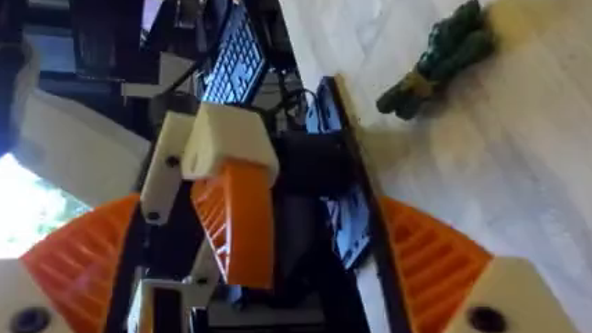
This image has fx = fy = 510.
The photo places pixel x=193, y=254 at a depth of 30.9 cm.
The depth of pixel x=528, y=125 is 29.0 cm.
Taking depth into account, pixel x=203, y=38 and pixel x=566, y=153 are 94.8 cm apart.
